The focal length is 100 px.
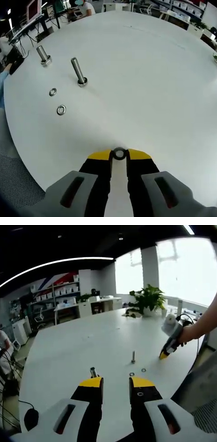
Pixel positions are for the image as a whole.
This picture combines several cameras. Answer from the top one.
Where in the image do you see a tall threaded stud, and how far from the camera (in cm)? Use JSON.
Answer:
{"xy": [78, 71], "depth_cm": 14.3}

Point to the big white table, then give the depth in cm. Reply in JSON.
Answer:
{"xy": [154, 81], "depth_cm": 16.7}

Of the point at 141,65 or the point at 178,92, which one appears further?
the point at 141,65

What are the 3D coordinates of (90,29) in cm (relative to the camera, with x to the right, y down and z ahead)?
(-8.6, -33.9, 30.7)

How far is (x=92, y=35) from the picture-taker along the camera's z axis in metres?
0.274

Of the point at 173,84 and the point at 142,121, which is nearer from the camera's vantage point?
the point at 142,121

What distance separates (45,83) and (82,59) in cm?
10.5

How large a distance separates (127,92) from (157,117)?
6.6 centimetres

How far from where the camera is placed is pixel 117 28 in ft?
0.969

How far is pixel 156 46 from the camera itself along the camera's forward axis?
225 millimetres

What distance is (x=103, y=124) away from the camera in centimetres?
14.1

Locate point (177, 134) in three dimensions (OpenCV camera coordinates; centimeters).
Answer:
(11.1, 4.4, 12.3)

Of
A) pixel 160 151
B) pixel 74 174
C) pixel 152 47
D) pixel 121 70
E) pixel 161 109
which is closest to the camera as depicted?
pixel 74 174

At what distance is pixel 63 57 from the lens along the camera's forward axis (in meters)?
0.226

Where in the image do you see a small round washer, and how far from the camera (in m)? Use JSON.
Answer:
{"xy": [119, 154], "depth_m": 0.121}

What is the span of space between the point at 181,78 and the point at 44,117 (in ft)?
1.001

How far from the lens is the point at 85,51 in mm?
225

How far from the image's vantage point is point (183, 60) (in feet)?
0.655

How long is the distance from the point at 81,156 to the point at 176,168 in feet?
0.495

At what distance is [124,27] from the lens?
30.0 centimetres
